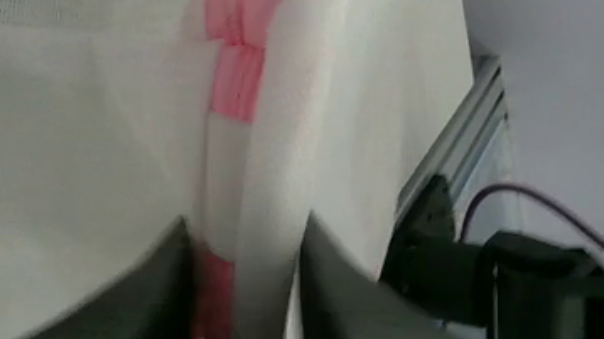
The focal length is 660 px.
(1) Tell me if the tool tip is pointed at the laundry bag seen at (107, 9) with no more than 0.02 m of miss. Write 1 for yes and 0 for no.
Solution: 0
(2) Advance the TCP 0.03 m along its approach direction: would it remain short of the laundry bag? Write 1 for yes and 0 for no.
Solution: 1
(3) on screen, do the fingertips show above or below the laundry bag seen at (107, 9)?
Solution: below
